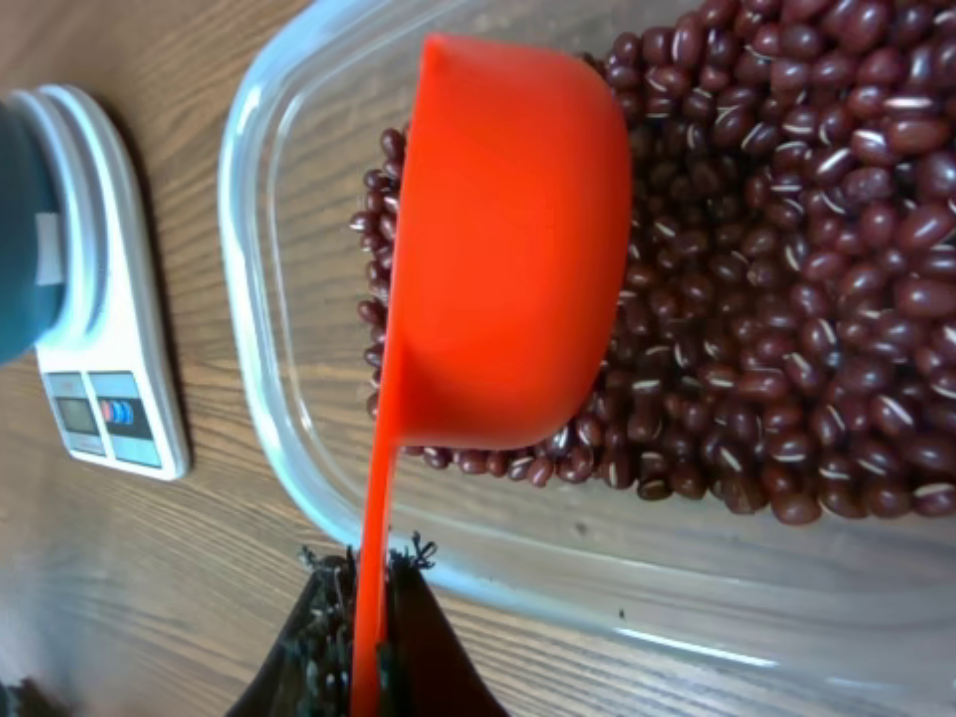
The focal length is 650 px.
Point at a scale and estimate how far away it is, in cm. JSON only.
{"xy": [102, 351], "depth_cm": 35.3}
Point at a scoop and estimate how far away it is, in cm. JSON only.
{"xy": [514, 218], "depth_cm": 9.1}
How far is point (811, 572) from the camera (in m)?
0.146
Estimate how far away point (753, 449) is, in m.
0.114
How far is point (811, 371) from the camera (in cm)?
10.8
